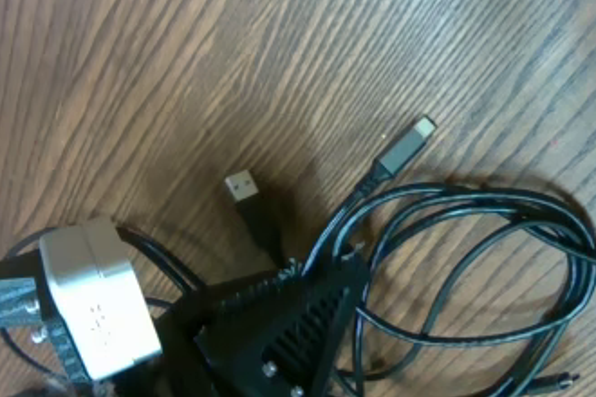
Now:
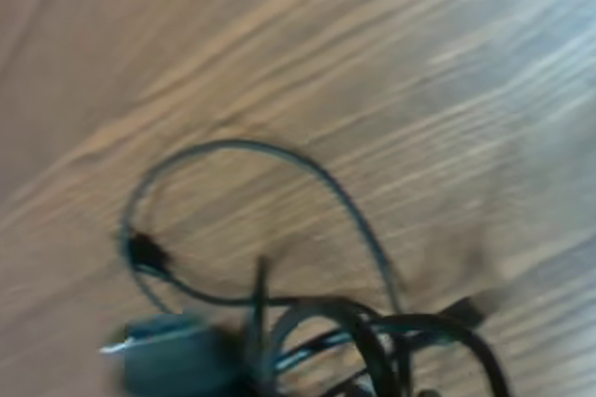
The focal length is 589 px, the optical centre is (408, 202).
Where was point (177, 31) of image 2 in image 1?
[15, 164]
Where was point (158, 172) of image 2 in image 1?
hidden
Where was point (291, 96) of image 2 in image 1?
[123, 183]
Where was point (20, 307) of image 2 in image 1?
out of view
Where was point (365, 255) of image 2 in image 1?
hidden
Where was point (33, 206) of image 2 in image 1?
out of view
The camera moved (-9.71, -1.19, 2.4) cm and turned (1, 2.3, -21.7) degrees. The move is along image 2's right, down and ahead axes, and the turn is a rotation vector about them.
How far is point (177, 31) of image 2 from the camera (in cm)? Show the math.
Same point in image 1: (15, 164)
Lens distortion: small
Corrected for the turn = (15, 164) rotated by (-1, -2.3, 21.7) degrees = (23, 23)
Parallax in x = 23 − 177 = -154 px
Pixels from centre = 23 − 408 = -385 px
Depth = (focal length × move right − pixels from centre × move ahead) ÷ parallax = (589 × (-9.71) − (-385) × 2.4) ÷ (-154) = (-5719.19 − (-924)) ÷ (-154) = -4795.19 ÷ (-154) = 31.1 cm
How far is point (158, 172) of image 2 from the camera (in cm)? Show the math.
Same point in image 1: hidden, so can't triangulate
Estimated depth ≈ 34.3 cm
